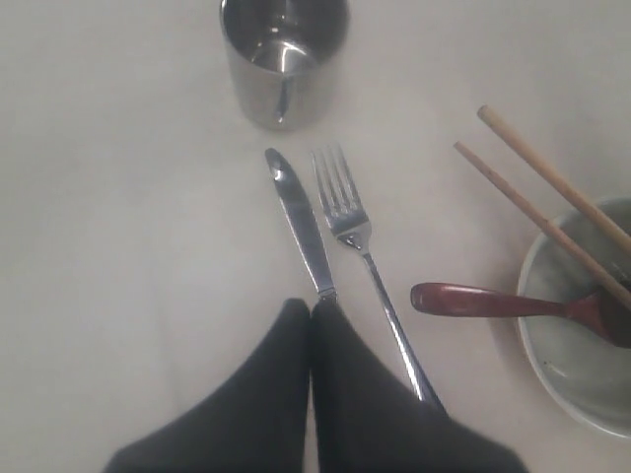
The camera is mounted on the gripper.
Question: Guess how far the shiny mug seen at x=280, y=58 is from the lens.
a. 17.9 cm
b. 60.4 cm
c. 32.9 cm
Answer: c

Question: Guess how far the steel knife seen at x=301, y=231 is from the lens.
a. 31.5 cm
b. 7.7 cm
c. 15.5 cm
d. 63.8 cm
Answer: a

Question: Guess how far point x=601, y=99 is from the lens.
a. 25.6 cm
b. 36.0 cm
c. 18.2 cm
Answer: b

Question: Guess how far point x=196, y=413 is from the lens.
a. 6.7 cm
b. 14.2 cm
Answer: a

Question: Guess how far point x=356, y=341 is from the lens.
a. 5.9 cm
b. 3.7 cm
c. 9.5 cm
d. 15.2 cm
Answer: c

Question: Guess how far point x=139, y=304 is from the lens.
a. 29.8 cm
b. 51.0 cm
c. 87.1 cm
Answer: a

